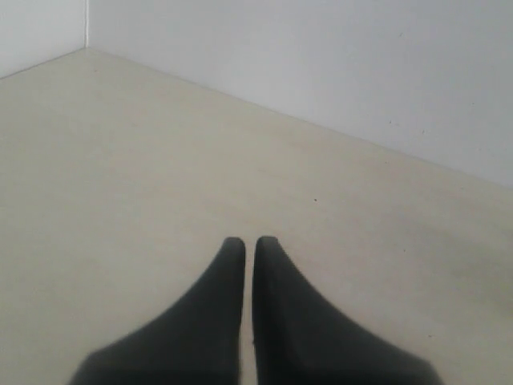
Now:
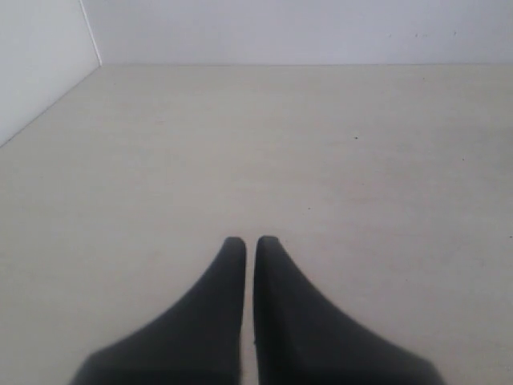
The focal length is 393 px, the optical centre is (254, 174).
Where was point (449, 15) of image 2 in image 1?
[422, 112]
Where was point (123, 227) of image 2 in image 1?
[64, 223]
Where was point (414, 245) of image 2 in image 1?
hidden
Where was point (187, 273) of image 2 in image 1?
[118, 291]
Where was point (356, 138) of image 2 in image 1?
[315, 198]
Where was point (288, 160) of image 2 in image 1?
[247, 201]
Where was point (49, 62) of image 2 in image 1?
[33, 28]
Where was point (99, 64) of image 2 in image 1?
[85, 45]
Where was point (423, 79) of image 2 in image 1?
[385, 160]
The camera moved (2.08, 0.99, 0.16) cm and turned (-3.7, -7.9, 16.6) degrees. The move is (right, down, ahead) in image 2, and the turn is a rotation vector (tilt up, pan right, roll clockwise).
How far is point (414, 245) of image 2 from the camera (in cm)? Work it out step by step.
Match in image 1: hidden, so can't triangulate
Estimated depth: about 33.8 cm
